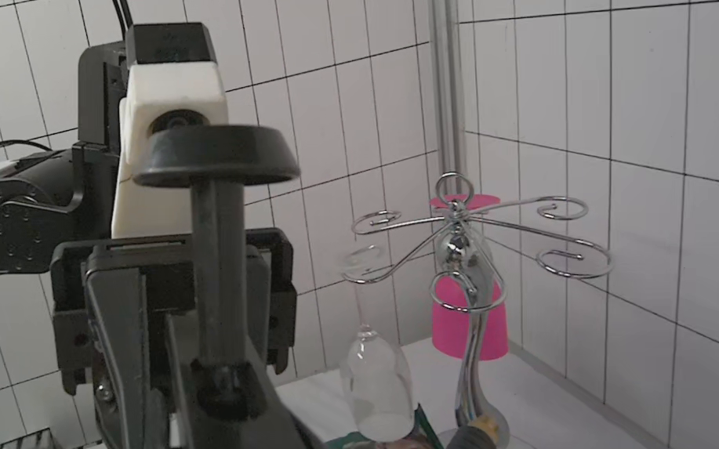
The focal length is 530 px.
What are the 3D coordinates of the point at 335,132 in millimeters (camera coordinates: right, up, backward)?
(-44, 139, -868)

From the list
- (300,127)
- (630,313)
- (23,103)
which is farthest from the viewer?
(300,127)

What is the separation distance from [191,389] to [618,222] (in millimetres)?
737

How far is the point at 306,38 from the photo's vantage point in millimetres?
801

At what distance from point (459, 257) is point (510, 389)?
1.128 feet

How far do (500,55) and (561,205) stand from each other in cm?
21.3

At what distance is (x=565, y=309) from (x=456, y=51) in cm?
39.1

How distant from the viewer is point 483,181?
0.957 meters

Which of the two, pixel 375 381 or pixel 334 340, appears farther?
pixel 334 340

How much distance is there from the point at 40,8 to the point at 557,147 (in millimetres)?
715

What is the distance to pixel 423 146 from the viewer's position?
95.7 centimetres

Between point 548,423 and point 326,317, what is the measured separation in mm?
339

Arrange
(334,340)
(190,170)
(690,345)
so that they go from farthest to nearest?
(334,340)
(690,345)
(190,170)

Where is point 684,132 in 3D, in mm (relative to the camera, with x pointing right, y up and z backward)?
(314, 94, -656)

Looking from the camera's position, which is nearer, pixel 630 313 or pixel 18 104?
pixel 18 104

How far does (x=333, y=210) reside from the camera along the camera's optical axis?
0.904 metres

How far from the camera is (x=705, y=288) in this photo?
0.692m

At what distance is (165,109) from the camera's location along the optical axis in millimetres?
151

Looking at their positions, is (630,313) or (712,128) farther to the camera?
(630,313)

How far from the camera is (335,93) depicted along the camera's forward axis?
0.850 m

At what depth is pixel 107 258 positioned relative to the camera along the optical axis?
0.612 ft

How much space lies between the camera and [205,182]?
3.95 inches

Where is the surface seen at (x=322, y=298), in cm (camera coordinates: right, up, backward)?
(-7.1, -11.6, -94.0)
